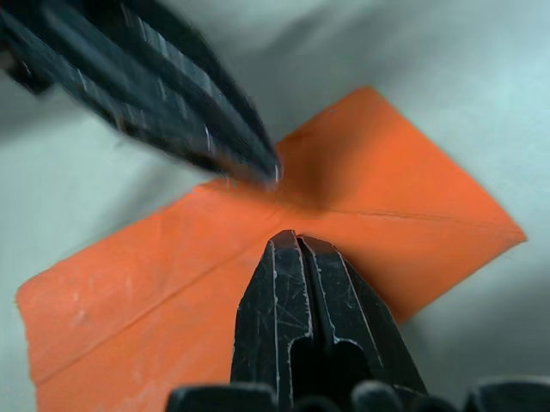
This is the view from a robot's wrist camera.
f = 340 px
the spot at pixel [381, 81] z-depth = 12 centimeters
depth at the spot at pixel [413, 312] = 9 centimeters
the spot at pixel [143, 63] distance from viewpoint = 8 centimeters
